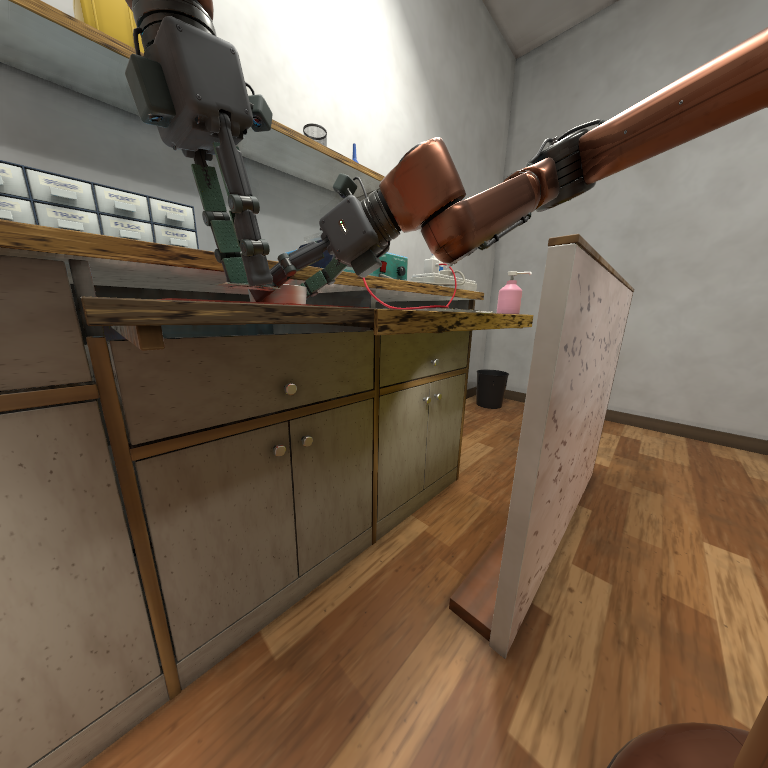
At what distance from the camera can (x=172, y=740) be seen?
0.47 metres

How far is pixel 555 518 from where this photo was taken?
73.7cm

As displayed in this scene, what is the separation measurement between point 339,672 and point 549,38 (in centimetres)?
337.8

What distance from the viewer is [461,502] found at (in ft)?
3.55

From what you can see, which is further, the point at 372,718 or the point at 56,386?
the point at 372,718

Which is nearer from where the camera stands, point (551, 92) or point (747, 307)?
point (747, 307)

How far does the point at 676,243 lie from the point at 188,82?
7.859 feet

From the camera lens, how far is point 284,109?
39.74 inches

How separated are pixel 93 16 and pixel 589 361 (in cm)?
127.4

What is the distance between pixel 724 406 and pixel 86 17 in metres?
2.87

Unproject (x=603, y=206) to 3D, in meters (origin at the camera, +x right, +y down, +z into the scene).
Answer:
(1.426, -1.153, 1.828)

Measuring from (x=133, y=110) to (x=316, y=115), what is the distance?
0.62 metres

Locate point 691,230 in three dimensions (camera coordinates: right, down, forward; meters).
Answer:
(1.733, -0.865, 1.587)

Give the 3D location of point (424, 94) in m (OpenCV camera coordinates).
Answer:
(0.211, -1.512, 1.470)

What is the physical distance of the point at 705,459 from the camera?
145.9 centimetres

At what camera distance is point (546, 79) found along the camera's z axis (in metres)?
1.93

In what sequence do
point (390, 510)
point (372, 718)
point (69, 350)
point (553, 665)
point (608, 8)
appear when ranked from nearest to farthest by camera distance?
point (69, 350), point (372, 718), point (553, 665), point (390, 510), point (608, 8)

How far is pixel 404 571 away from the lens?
2.580ft

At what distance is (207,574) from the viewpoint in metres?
0.52

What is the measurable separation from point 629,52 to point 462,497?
2.69 meters

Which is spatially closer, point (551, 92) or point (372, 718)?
point (372, 718)

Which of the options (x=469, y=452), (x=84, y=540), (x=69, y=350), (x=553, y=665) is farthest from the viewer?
(x=469, y=452)

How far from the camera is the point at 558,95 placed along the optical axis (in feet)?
6.23
